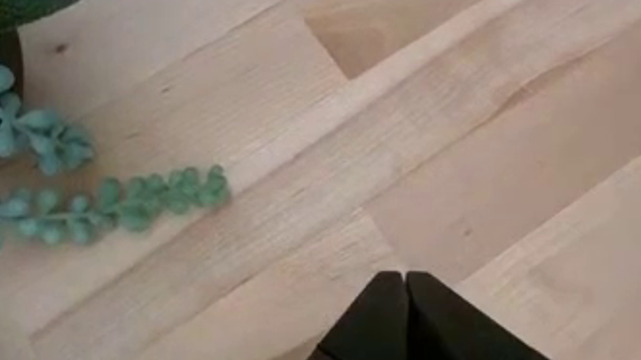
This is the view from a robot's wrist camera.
[request] Please report the distance between the lens and the spot at (533, 248).
[a] 17.3 inches [b] 29.8 inches [c] 10.1 inches
[reply] c
[request] How far does the camera sit from the spot at (68, 132)?
[a] 9.3 inches [b] 1.4 inches [c] 4.9 inches [d] 2.6 inches
[reply] a
[request] Judge whether the spot at (231, 219) lies more than 30 inches away from the camera.
[a] No [b] Yes
[reply] a
